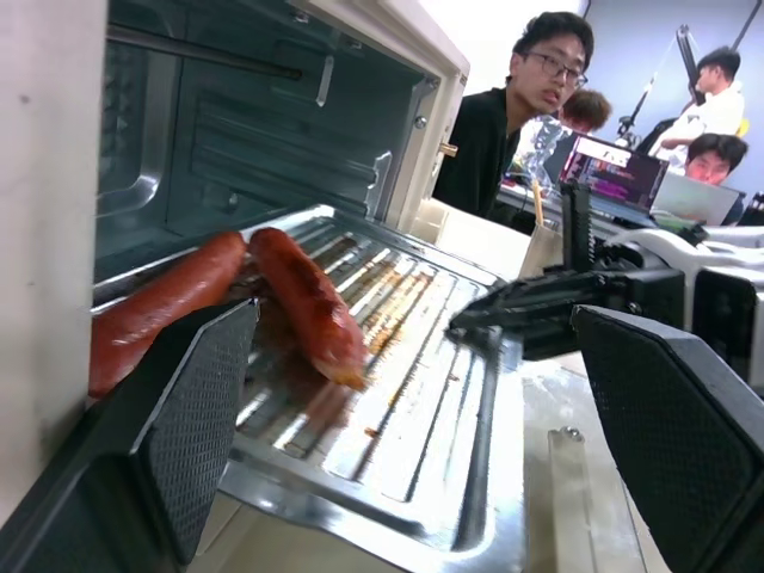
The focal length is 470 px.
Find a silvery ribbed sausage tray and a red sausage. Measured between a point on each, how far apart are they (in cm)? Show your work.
Silvery ribbed sausage tray: at (404, 468), depth ≈ 16.0 cm
Red sausage: at (330, 337), depth ≈ 18.8 cm
Difference across the image ≈ 5.1 cm
Depth difference = 18.8 - 16.0 = 2.8 cm
Straight-line distance = √(difference across the image² + depth difference²) = √(5.1² + 2.8²) = 5.8 cm
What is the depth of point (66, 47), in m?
0.066
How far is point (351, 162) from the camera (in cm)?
38.8
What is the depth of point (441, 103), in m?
0.351
